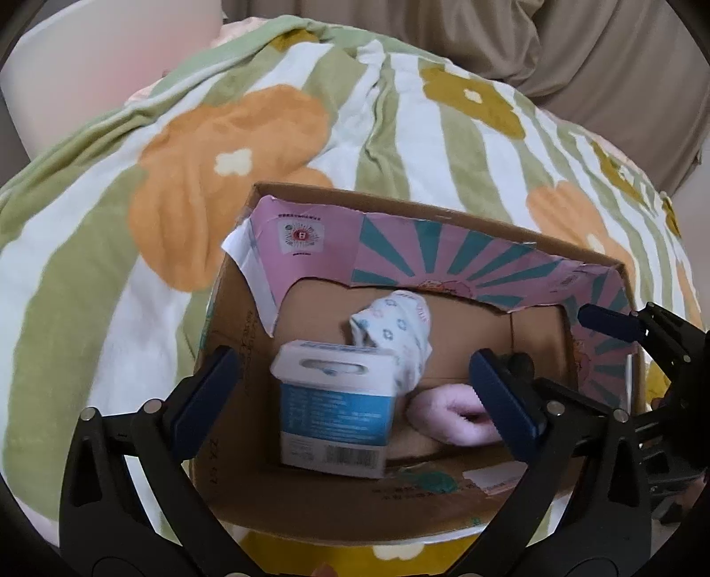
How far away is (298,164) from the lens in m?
0.293

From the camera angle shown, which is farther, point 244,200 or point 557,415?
point 244,200

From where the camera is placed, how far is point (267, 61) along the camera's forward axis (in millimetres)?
298

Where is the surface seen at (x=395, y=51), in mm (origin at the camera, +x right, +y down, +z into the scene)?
(102, -563, 520)

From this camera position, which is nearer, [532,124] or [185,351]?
[185,351]

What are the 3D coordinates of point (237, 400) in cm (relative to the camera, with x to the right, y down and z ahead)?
(-6.4, 7.0, 12.7)

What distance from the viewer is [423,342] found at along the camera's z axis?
0.184 meters

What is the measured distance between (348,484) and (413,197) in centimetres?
27.6

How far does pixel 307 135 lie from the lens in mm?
294

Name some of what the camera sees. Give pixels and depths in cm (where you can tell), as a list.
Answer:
- open cardboard box (234, 401)
- patterned white sock (399, 333): 17.5 cm
- blue-white carton (332, 409): 13.6 cm

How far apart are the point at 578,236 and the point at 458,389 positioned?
326 millimetres

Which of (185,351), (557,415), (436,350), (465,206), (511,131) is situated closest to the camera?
(557,415)

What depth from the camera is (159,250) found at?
0.178 metres

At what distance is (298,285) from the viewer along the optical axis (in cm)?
21.7

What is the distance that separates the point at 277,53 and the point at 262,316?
0.396 m

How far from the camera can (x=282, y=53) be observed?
1.016 feet

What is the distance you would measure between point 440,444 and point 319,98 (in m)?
0.394

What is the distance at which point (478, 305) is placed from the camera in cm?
23.1
